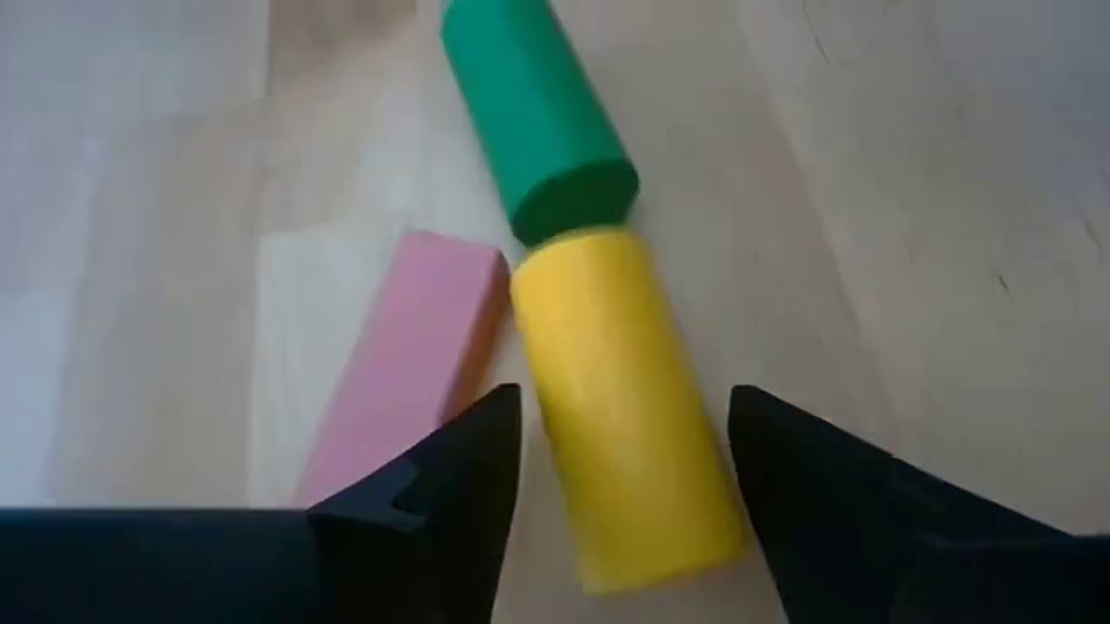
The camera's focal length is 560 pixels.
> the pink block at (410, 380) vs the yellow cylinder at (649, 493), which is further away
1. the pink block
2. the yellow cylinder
1.
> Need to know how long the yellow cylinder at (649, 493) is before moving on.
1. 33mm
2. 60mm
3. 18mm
2.
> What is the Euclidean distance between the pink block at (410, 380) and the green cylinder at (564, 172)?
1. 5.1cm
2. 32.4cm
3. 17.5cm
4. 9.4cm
1.
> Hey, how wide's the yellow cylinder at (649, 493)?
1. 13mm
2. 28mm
2.
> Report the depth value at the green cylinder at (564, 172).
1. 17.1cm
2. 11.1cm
2.
